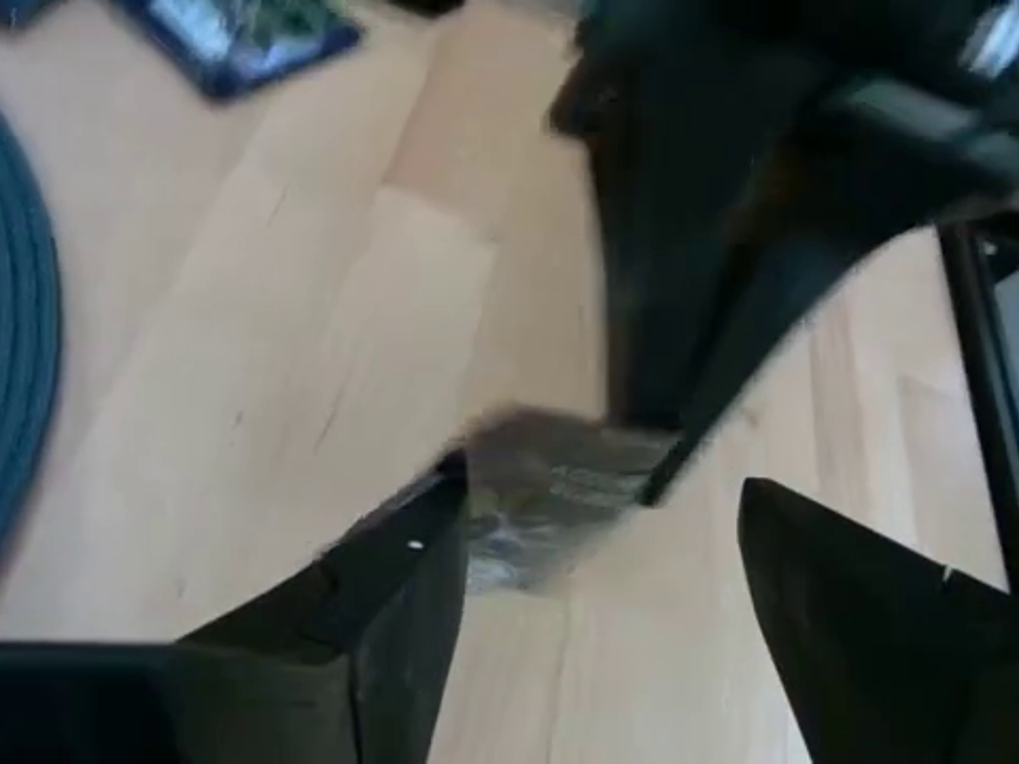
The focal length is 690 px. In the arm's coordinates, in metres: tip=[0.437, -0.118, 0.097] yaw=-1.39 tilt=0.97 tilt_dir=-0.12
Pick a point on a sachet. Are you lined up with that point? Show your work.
Sachet: at (548, 499)
Spot straight below the gripper: (534, 547)
Gap right in the image ≈ -0.001 m
Gap up in the image ≈ 0.006 m
Image right, in the arm's axes = (cos(yaw), sin(yaw)) = (cos(-1.39), sin(-1.39)) = (0.180, -0.984)
Image up, in the arm's axes = (-sin(yaw), cos(yaw)) = (0.984, 0.180)
Move = gap right · image right + gap up · image up = -0.001 · (0.180, -0.984) + 0.006 · (0.984, 0.180) = (0.006, 0.002) m
Goal = tip + move = (0.437, -0.118) + (0.006, 0.002) = (0.443, -0.116) m
Length of the move = √(0.006² + 0.002²) = 0.006 m
Lined up (within 0.02 m)? 0.006 < 0.02, so yes
